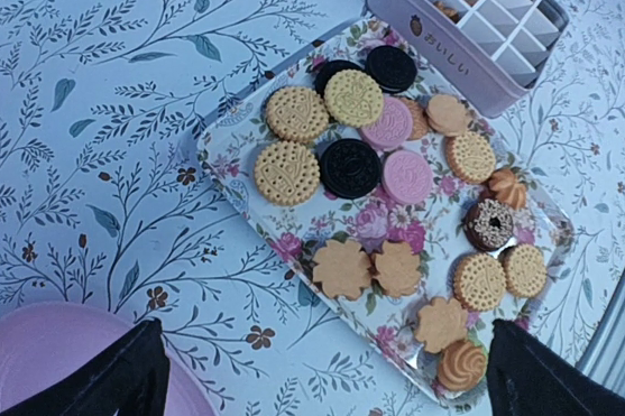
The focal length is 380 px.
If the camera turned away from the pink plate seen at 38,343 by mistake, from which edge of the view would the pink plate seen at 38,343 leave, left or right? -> Left
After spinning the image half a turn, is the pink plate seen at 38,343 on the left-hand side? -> No
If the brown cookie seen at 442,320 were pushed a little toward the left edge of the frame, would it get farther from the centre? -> No
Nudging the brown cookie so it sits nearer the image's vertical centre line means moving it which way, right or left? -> Left
